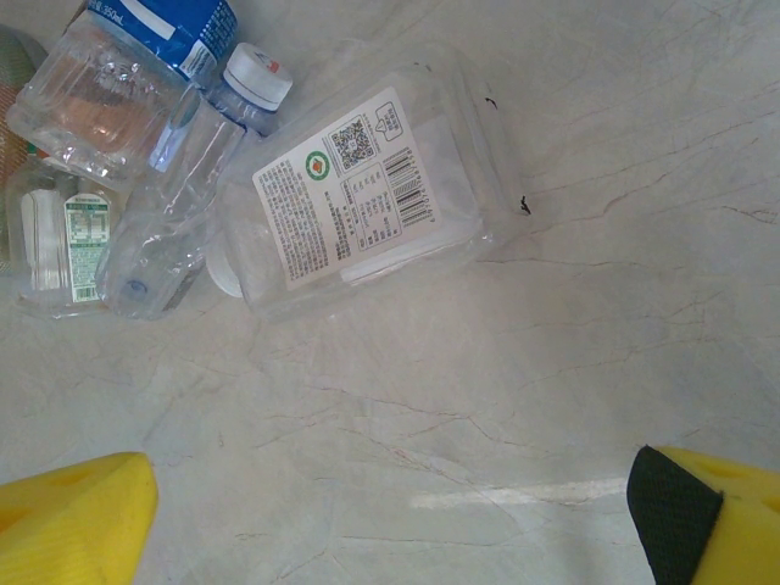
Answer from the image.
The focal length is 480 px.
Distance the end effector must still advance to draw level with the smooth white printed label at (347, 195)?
13.3 cm.

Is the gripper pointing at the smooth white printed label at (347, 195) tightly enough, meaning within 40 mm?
Yes

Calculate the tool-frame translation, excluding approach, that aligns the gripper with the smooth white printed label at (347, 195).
Move 1.8 cm to the left and 2.0 cm up.

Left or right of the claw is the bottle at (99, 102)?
The answer is left.

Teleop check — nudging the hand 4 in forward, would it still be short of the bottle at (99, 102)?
Yes

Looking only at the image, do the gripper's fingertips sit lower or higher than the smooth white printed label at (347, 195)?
The gripper's fingertips are lower in the image.

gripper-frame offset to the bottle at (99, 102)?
The hand-frame displacement from the fingertips to the bottle at (99, 102) is 15.1 cm to the left, 5.3 cm up and 19.7 cm forward.

